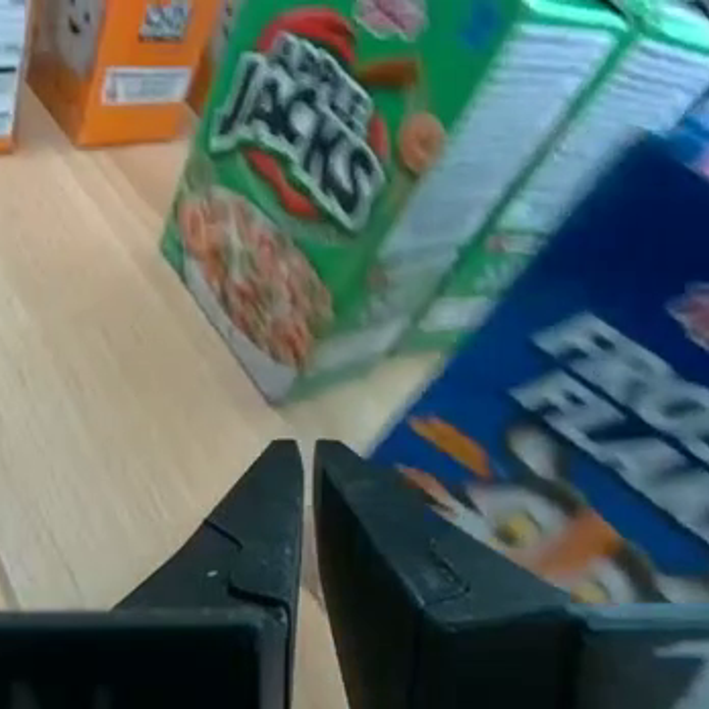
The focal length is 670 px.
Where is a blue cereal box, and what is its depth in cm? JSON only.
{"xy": [652, 434], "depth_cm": 9.5}
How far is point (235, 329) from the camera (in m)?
0.199
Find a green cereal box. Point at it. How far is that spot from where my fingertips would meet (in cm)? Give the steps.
Where the fingertips would meet: at (321, 474), depth ≈ 10.9 cm
Green cereal box: at (390, 102), depth ≈ 13.8 cm
Ahead = object depth − fingertip depth = 13.8 − 10.9 = 2.9 cm
Right of the fingertips ≈ 1.7 cm
Down from the fingertips ≈ -7.2 cm
Straight-line distance = √(ahead² + right² + down²) = √(2.9² + 1.7² + (-7.2)²) = 7.9 cm
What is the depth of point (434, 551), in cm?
6.9
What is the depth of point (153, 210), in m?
0.235
